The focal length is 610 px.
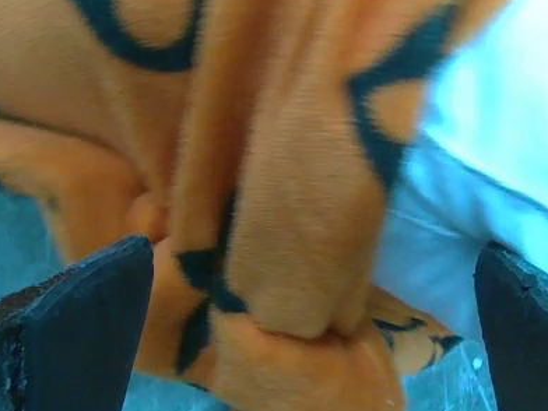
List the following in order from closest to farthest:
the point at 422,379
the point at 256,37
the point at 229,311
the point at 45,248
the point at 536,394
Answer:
1. the point at 536,394
2. the point at 256,37
3. the point at 229,311
4. the point at 45,248
5. the point at 422,379

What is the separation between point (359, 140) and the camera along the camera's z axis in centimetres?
12.3

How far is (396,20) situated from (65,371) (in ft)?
0.287

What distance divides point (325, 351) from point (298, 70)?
7.1 cm

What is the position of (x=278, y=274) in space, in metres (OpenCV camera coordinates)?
(0.002, 0.016, 0.141)

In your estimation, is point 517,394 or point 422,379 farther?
point 422,379

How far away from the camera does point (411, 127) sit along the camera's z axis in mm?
121

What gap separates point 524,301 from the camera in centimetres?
10.7

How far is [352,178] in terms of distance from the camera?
127 mm

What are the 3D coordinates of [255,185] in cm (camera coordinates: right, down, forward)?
(-0.4, -0.5, 13.3)

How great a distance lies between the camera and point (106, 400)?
0.127 metres

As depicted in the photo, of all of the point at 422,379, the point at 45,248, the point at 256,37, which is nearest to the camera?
the point at 256,37

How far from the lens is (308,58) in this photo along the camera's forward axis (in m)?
0.121

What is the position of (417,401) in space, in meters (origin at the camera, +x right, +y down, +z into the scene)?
(0.088, 0.119, 0.365)

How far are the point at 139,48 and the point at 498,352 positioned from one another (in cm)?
10.3

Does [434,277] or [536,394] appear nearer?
[536,394]

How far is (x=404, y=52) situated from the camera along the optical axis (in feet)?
0.381

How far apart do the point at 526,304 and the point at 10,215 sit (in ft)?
0.926

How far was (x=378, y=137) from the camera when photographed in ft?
0.402

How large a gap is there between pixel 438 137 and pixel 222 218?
0.056 m

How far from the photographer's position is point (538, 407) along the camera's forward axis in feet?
0.332

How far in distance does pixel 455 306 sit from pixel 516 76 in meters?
0.059

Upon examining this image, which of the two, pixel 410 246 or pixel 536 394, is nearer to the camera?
pixel 536 394
